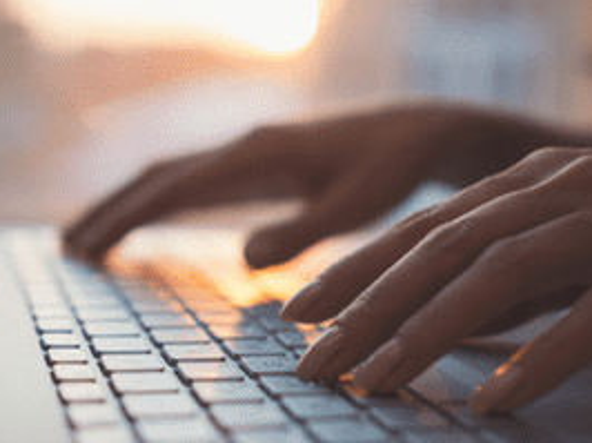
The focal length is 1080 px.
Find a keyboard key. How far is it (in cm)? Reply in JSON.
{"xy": [408, 417], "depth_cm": 24.1}
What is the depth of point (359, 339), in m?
0.270
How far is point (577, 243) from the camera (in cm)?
27.2
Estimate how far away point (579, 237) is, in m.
0.273
